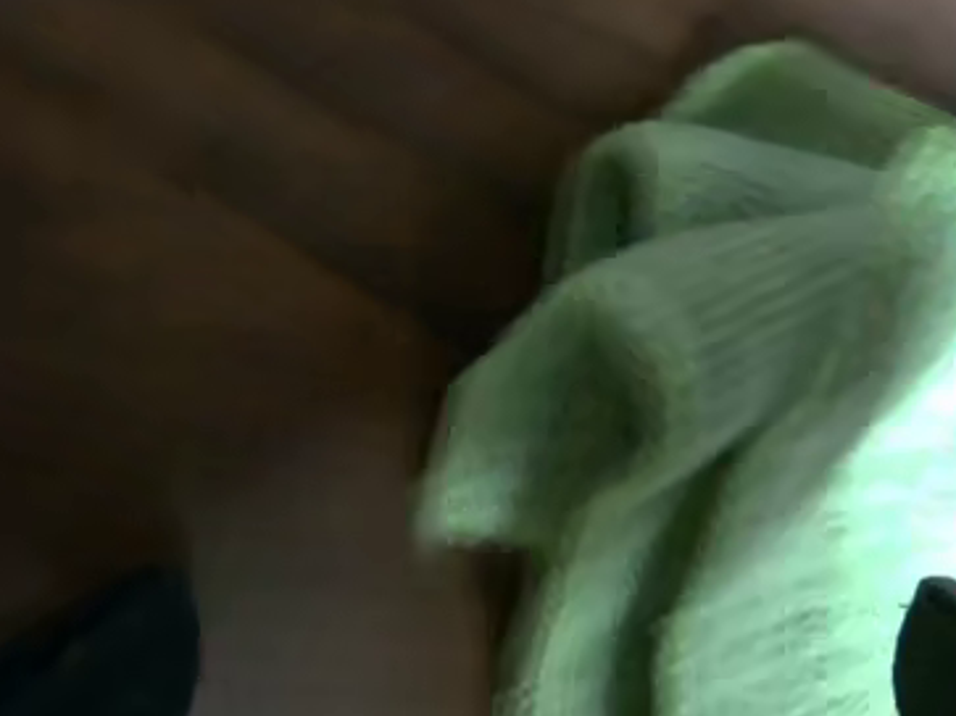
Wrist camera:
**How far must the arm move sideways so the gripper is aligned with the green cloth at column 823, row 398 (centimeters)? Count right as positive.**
3.8

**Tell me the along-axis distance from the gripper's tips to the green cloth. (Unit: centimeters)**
2.6

